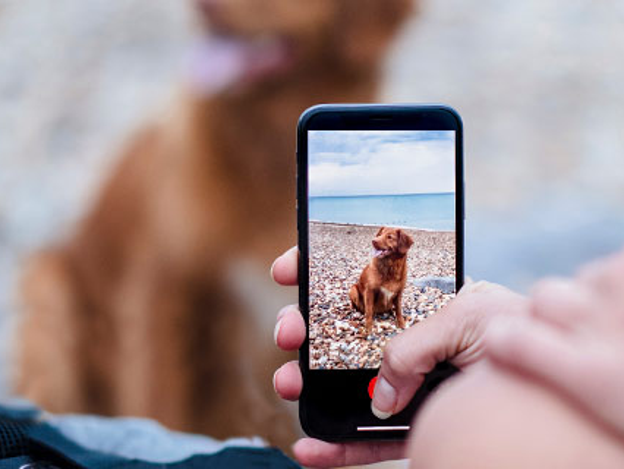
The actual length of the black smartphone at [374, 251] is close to 145 mm.
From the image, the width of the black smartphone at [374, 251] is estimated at 70 mm.
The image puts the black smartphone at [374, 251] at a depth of 443 mm.
